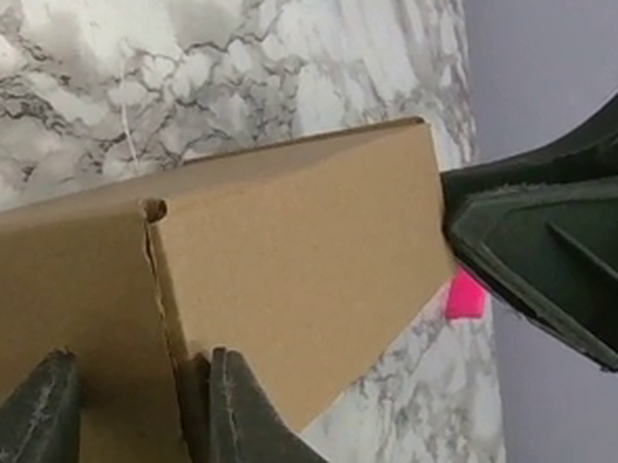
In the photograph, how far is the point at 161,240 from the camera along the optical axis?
0.452 ft

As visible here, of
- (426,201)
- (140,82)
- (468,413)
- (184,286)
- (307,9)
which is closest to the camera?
(184,286)

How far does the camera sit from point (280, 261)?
17.8 cm

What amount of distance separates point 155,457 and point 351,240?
8.9cm

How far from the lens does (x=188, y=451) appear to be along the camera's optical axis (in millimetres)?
141

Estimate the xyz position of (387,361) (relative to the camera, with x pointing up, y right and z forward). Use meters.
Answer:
(-0.076, 0.043, 0.537)

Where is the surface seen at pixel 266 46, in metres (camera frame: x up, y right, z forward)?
(0.084, -0.021, 0.417)

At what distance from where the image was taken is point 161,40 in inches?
12.83

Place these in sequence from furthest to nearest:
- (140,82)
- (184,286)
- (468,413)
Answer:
(468,413) > (140,82) > (184,286)

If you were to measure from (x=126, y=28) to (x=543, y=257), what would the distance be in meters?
0.16

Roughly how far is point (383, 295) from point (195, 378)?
102 mm

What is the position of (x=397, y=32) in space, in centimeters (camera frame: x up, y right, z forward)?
(13.3, 5.7, 62.3)

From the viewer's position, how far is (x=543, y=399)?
2.730 ft

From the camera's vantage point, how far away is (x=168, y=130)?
0.32m

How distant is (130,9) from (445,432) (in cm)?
42.7

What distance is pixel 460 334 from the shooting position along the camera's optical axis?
711 mm

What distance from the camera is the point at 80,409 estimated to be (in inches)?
5.60

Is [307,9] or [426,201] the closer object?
[426,201]

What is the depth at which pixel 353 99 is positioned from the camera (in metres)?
0.53

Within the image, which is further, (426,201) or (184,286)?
(426,201)

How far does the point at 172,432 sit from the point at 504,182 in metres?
0.22

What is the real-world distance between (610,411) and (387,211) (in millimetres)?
635

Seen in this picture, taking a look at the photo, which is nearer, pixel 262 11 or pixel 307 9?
pixel 262 11
